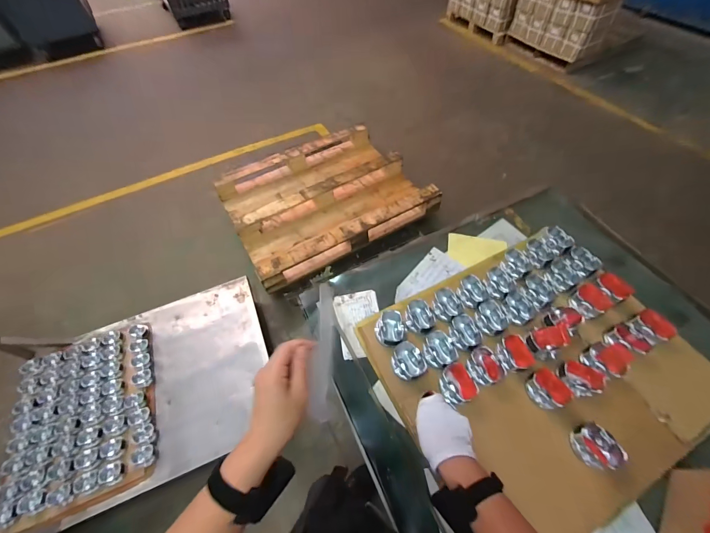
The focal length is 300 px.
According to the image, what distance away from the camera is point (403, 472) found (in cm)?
54.3

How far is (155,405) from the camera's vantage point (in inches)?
47.10

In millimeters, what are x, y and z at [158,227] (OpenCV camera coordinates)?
(-1240, -244, 1910)

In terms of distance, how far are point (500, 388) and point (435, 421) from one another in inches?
8.01

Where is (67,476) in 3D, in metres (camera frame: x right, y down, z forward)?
(-1.002, 0.730, 1.052)

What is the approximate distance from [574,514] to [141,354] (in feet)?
4.878

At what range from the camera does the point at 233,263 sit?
204.9 cm

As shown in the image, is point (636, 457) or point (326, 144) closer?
point (636, 457)

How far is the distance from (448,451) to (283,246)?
4.709ft

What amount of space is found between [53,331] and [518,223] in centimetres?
198.1

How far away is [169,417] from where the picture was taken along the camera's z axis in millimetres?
1159

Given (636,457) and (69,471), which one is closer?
(636,457)

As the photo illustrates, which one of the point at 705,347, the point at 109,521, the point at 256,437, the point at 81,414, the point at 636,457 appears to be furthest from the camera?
the point at 81,414

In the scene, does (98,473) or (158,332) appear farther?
(158,332)

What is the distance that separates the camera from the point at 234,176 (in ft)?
6.039

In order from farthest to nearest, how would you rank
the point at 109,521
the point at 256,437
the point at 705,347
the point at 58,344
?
1. the point at 58,344
2. the point at 109,521
3. the point at 705,347
4. the point at 256,437

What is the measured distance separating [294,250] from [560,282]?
1084 millimetres

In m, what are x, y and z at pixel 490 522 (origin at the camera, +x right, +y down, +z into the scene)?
(0.164, 0.311, 0.368)

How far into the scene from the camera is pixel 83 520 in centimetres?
99.2

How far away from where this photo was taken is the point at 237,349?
1198 millimetres

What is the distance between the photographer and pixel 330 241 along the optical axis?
1480mm

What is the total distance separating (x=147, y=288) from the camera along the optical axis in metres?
1.764

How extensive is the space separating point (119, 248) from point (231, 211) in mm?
671
